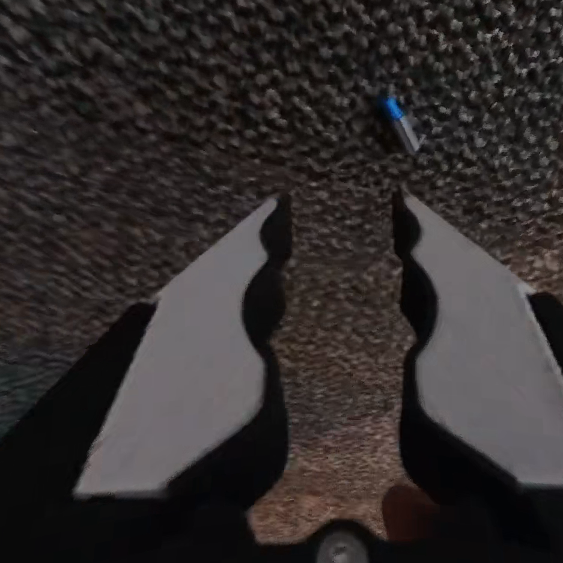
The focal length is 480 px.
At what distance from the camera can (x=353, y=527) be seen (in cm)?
5.8

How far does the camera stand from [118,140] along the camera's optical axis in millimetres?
201

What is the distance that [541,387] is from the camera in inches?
2.86

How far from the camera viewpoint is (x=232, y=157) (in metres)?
0.202

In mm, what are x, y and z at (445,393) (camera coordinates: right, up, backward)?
(26, -17, -74)

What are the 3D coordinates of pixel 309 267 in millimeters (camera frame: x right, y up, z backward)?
(17, 8, -242)

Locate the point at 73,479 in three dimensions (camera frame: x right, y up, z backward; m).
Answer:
(-0.026, -0.025, -0.069)

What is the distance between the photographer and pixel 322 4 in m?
0.160

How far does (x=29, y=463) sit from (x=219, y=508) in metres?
0.028

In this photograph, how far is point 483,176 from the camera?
0.661 feet

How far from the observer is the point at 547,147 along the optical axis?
7.47 inches

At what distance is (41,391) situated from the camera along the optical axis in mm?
316

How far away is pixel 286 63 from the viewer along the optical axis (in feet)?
0.572
